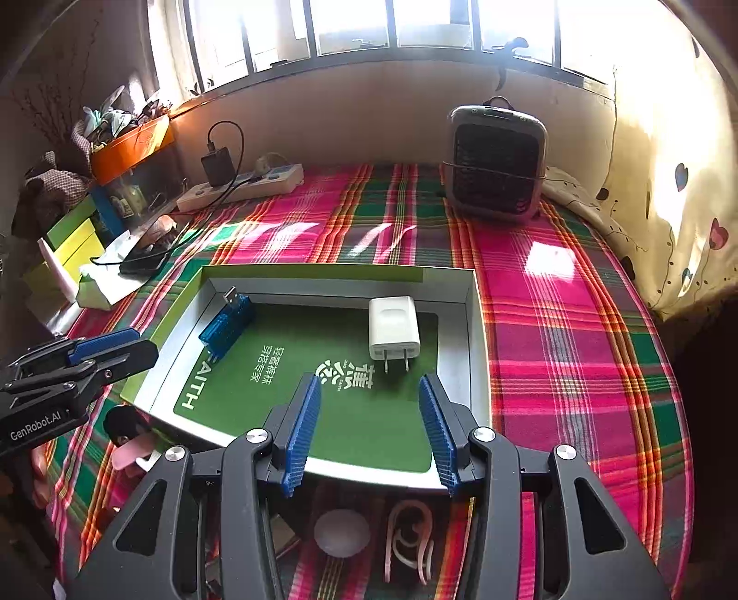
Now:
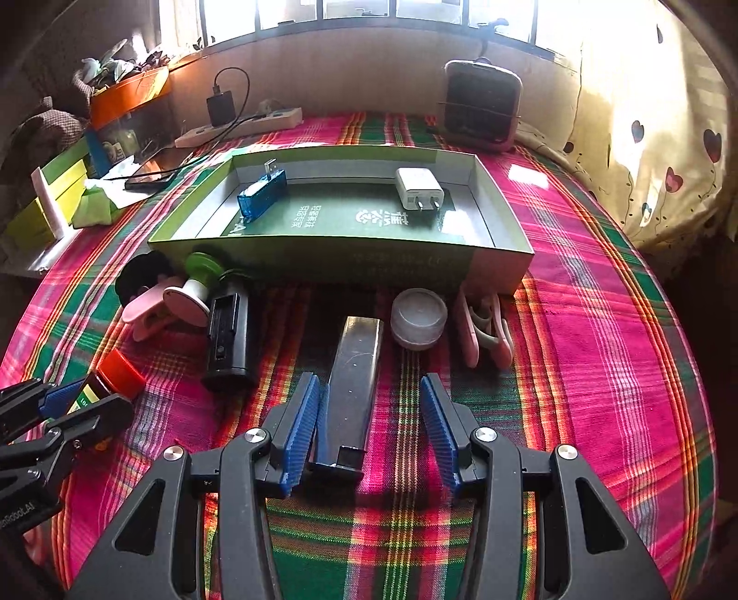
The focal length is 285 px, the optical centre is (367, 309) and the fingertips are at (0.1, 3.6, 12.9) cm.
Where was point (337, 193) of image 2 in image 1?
[304, 327]
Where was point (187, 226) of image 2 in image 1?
[151, 379]
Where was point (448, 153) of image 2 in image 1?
[440, 267]
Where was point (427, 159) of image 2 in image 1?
[412, 278]
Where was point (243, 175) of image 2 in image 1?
[218, 284]
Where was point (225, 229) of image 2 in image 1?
[192, 369]
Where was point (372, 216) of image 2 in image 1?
[334, 372]
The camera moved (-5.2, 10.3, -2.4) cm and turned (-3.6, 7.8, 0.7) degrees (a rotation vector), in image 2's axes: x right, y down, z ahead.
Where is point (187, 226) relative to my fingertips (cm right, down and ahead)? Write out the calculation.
In image 1: (151, 379)
Lens distortion: too large to triangulate
Estimated depth ≈ 18.7 cm
Right of the camera ≈ -14.3 cm
Down from the camera ≈ -6.6 cm
From the fingertips = (right, down, depth) − fingertips = (-14.3, -6.6, 18.7) − (0.1, 3.6, 12.9) = (-14.4, -10.2, 5.8) cm
Between the fingers? no
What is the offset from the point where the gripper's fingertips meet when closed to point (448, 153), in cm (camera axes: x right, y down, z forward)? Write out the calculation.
In image 1: (440, 267)
Lens distortion: too large to triangulate
Estimated depth ≈ 22.8 cm
Right of the camera ≈ 7.6 cm
Down from the camera ≈ -14.5 cm
From the fingertips = (right, down, depth) − fingertips = (7.6, -14.5, 22.8) − (0.1, 3.6, 12.9) = (7.5, -18.1, 9.9) cm
Between the fingers? no
